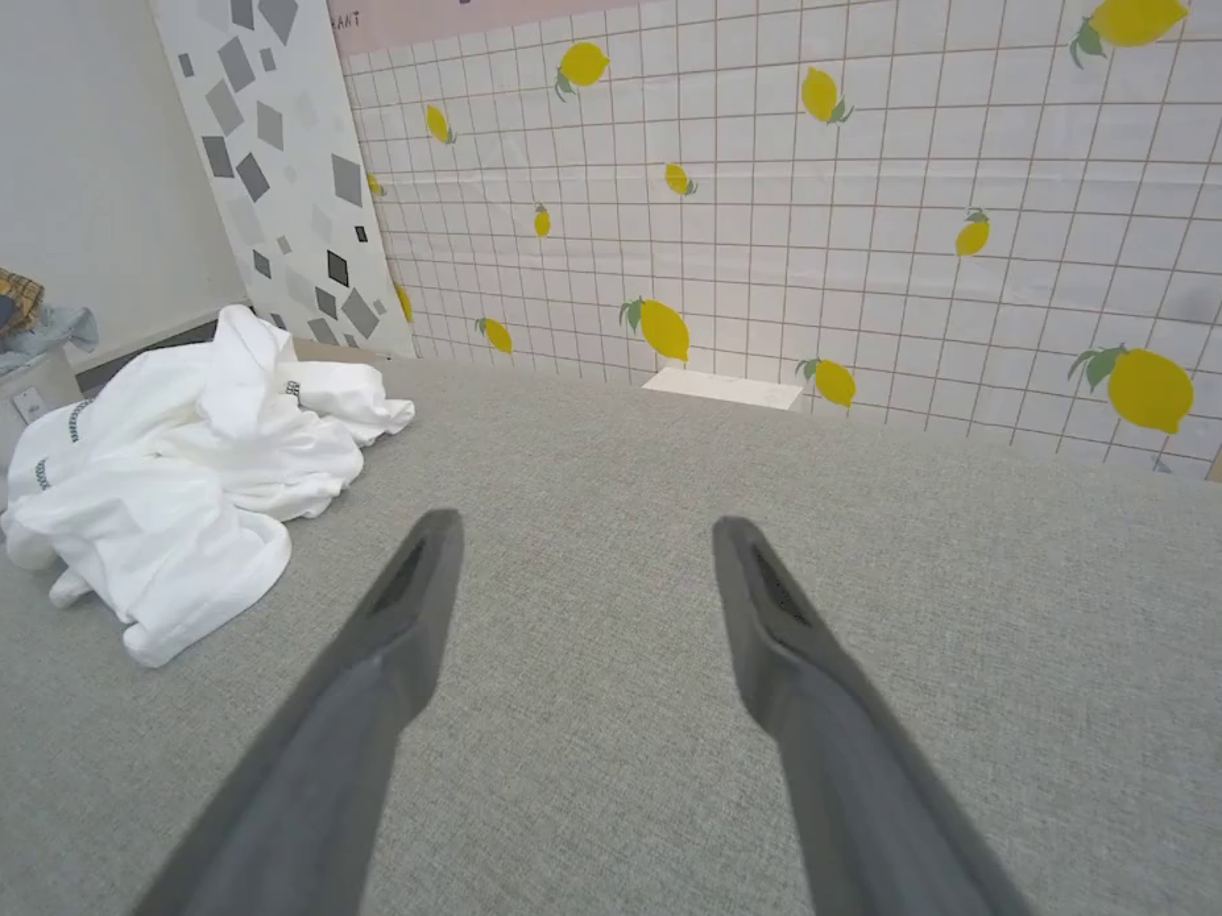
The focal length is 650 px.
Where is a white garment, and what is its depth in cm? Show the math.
Pixel: (161, 476)
Edges: (67, 604), (290, 339)
Size in pixels = sqrt((290 - 67)^2 + (604 - 339)^2) = 346 px
Real size ≈ 17.5 cm
Depth = focal length * real size / size in pixels = 650 * 17.5 / 346 = 32.9 cm
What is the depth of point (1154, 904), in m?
0.151
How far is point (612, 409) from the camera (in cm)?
42.2
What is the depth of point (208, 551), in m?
0.289
